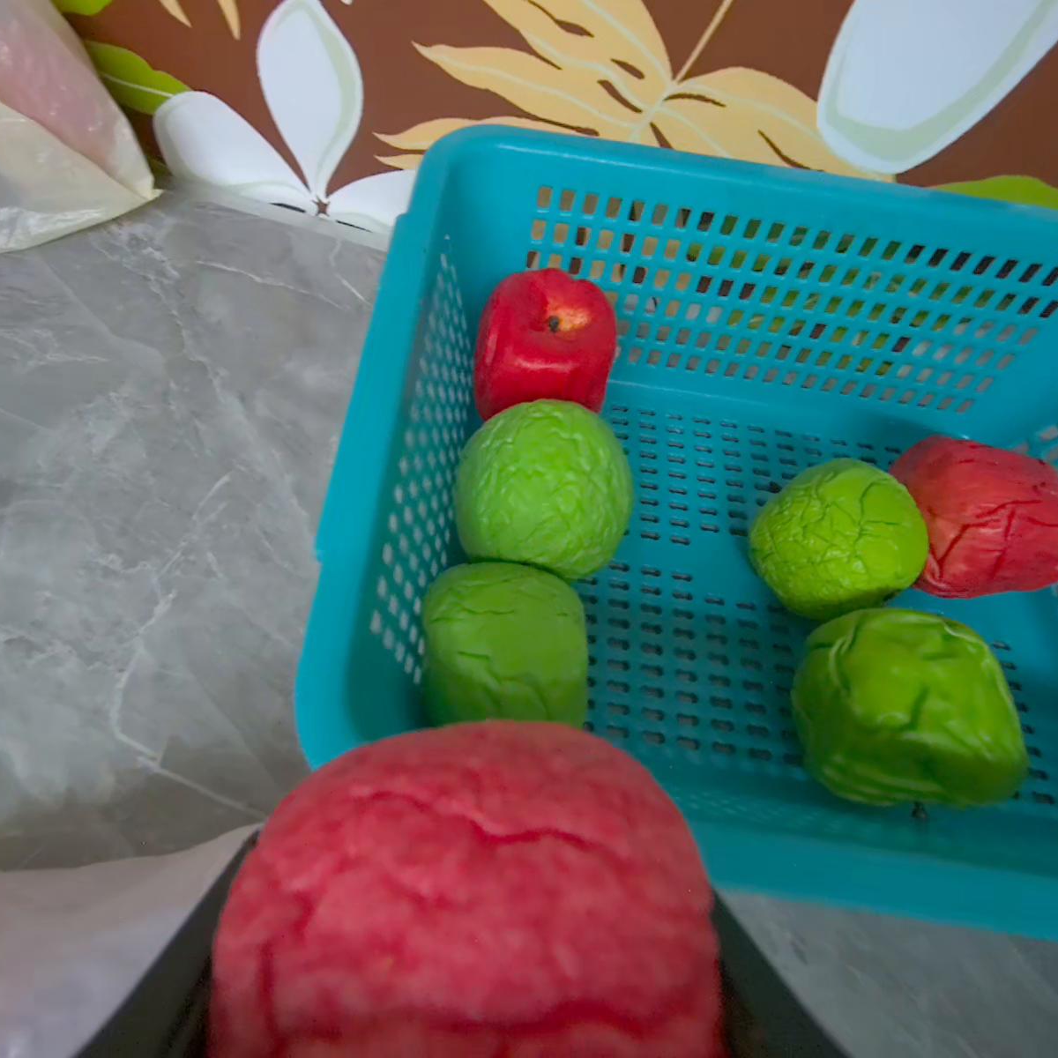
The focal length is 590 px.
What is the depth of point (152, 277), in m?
0.351
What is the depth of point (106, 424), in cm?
30.5
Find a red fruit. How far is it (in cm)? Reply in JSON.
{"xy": [1007, 519], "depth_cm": 23.8}
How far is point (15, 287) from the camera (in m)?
0.340
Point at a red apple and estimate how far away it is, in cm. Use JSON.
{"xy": [548, 321], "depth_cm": 26.8}
